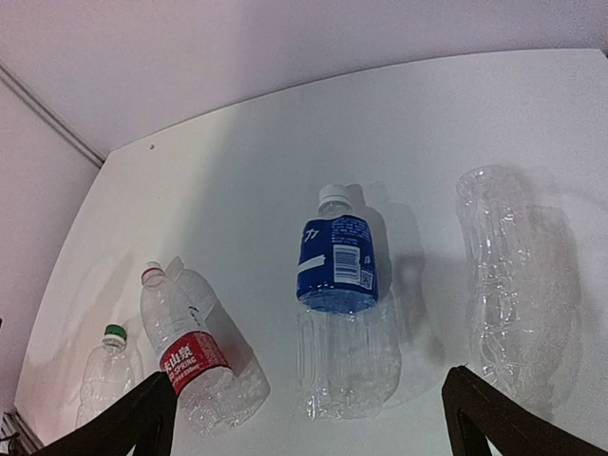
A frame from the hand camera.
1. When the wrist drifts right in the image from above the bottle @ (193, 361), is it going toward or away from the white cap @ (332, 192)?
Toward.
2. Starting a slow downward pan at the top of the picture, which would a viewer see before the other: the white cap @ (332, 192) or the green cap @ (115, 330)?
The white cap.
3. Nudge the white cap @ (332, 192) a little rightward in the picture: are the bottle @ (193, 361) and the white cap @ (332, 192) then closer together or further apart?
Further apart.
